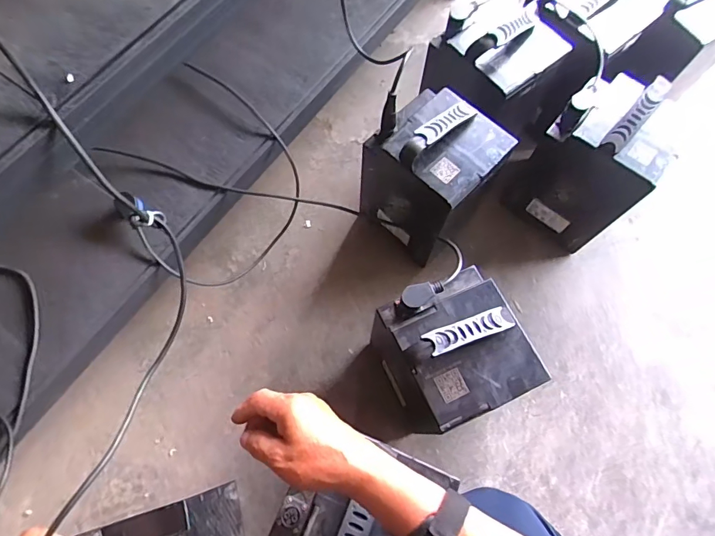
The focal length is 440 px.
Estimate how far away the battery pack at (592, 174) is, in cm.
78.1
